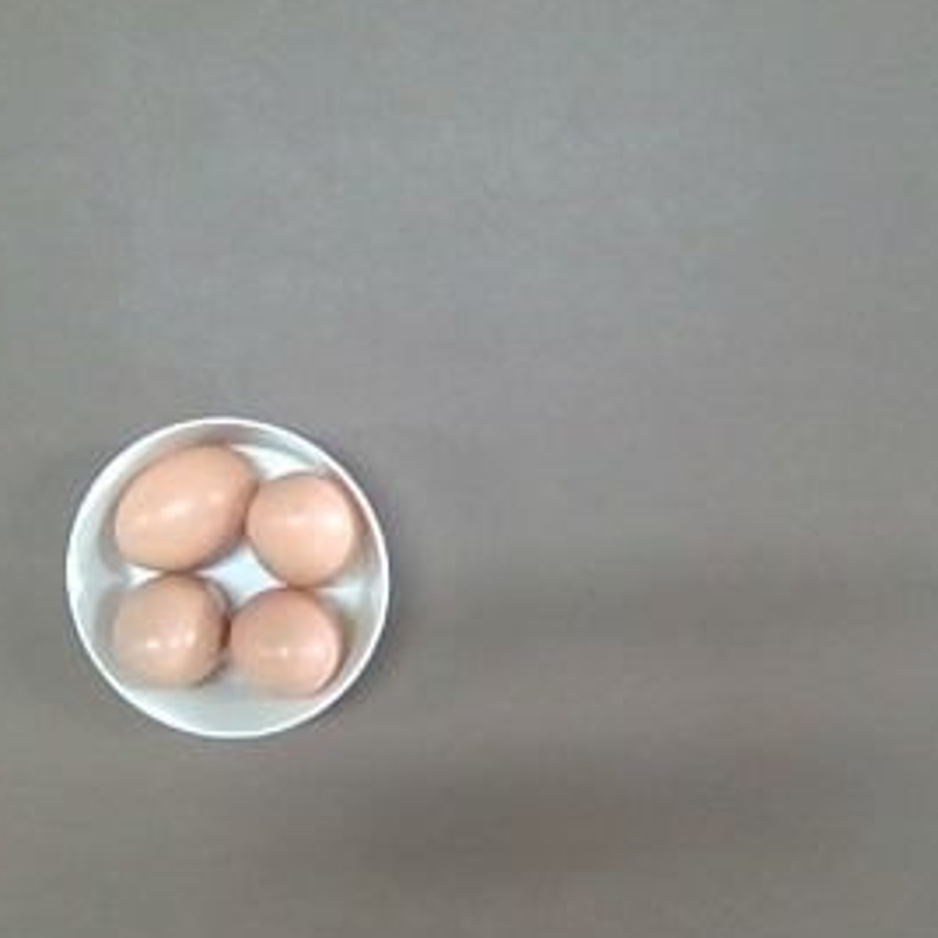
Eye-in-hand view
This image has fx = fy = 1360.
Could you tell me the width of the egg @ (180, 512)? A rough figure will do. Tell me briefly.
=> 47 millimetres, roughly.
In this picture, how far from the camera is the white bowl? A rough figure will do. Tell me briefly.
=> 513 millimetres or so.
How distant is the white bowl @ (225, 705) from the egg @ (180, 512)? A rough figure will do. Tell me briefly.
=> Looks like 75 millimetres.
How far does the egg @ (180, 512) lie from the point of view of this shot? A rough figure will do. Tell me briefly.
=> I'd say 500 millimetres.
